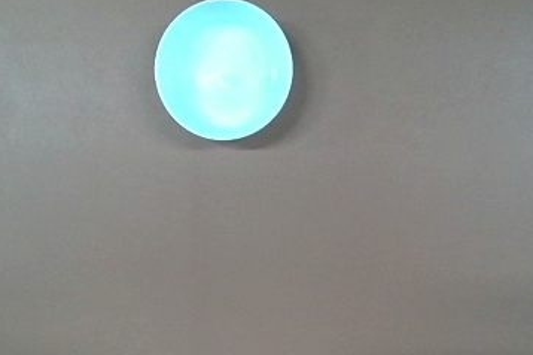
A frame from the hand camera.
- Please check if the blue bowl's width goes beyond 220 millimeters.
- no
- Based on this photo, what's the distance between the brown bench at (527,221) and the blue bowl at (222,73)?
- 312 millimeters
